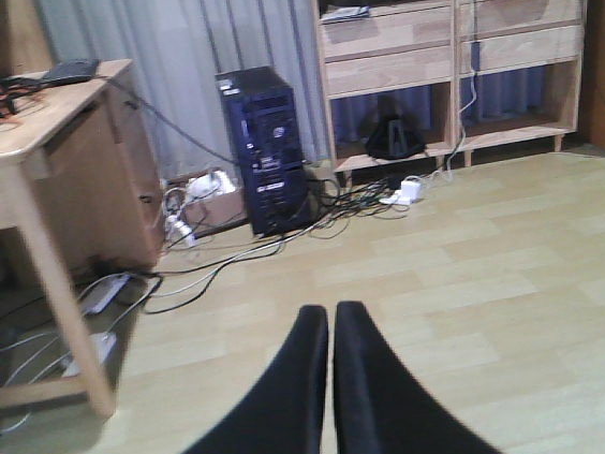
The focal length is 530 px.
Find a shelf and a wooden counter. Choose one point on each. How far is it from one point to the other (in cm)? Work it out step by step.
Shelf: pixel (386, 69), depth ≈ 229.8 cm
Wooden counter: pixel (64, 101), depth ≈ 152.2 cm
Gap across the image ≈ 104.1 cm
Depth gap = 229.8 - 152.2 = 77.6 cm
Straight-line distance = sqrt(gap across the image^2 + depth gap^2) = sqrt(104.1^2 + 77.6^2) = 129.8 cm
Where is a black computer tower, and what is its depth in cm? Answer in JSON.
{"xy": [263, 149], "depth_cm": 204.3}
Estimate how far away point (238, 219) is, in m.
2.307
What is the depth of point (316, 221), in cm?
226.2
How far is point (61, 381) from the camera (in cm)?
135.9
